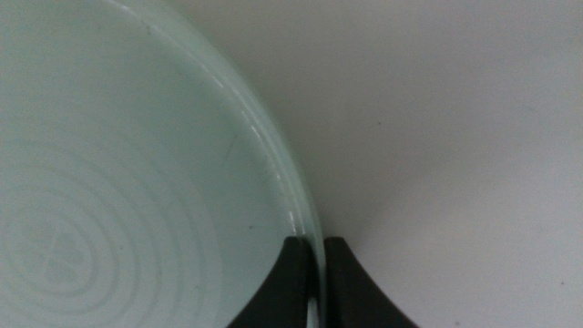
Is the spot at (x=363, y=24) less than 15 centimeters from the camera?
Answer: yes
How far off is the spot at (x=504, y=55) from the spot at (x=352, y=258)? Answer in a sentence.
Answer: As the crow flies, the spot at (x=352, y=258) to the spot at (x=504, y=55) is 6.1 centimeters.
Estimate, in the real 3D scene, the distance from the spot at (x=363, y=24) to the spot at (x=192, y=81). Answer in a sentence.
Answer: As the crow flies, the spot at (x=363, y=24) to the spot at (x=192, y=81) is 4.5 centimeters.
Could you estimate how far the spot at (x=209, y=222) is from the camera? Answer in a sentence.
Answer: The camera sees the spot at (x=209, y=222) at a depth of 11.8 centimeters.
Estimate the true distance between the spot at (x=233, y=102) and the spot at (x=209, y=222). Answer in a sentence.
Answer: The vector from the spot at (x=233, y=102) to the spot at (x=209, y=222) has a length of 3.5 centimeters.
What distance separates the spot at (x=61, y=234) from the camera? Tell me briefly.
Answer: The spot at (x=61, y=234) sits 12.6 centimeters from the camera.
